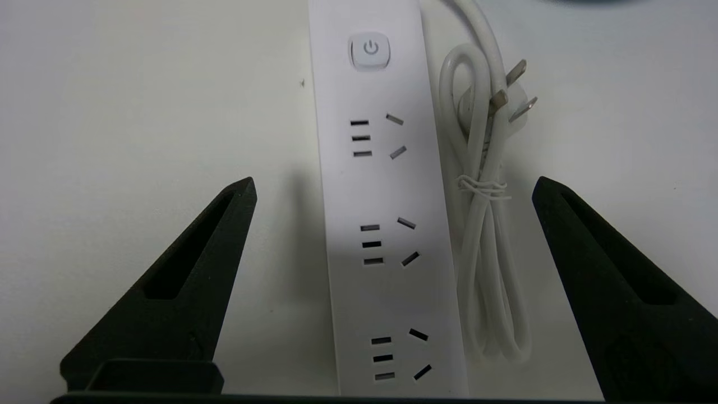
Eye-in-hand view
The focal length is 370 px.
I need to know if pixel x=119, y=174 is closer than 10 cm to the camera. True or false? False
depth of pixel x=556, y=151 19.1 cm
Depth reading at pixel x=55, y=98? 16.3 cm
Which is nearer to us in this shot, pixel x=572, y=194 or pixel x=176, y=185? Pixel x=572, y=194
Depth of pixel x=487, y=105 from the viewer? 16.6 cm
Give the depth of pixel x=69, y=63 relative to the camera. 16.6 cm
